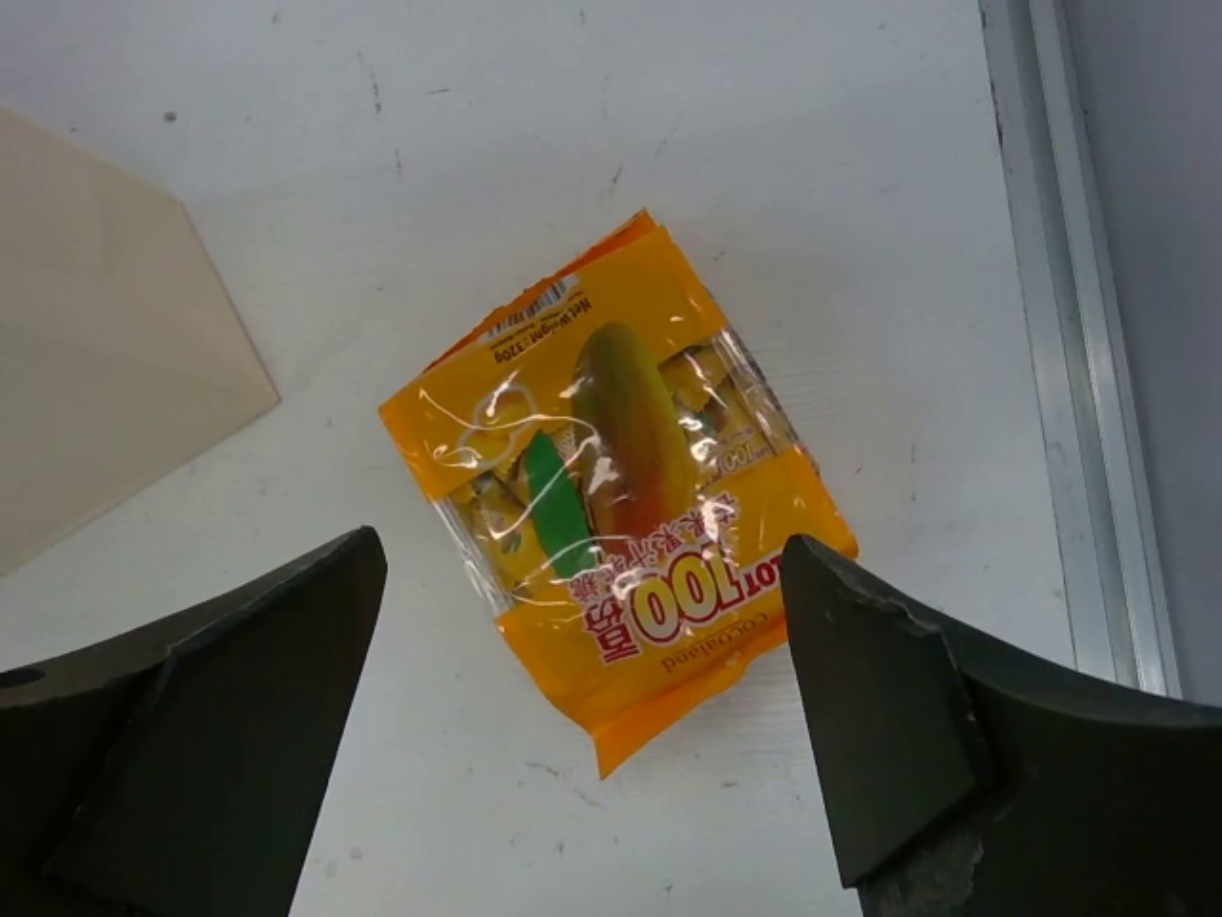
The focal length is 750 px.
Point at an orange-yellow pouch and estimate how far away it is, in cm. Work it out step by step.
Pixel: (600, 444)
Opposite edges: (502, 310), (743, 669)
Span in the image = sqrt((743 - 502)^2 + (669 - 310)^2) = 432 px
True span ≈ 16.4 cm
Depth = focal length * true span / span in the image = 750 * 16.4 / 432 = 28.5 cm
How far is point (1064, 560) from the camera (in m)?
0.313
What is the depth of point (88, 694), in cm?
7.0
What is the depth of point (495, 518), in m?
0.281
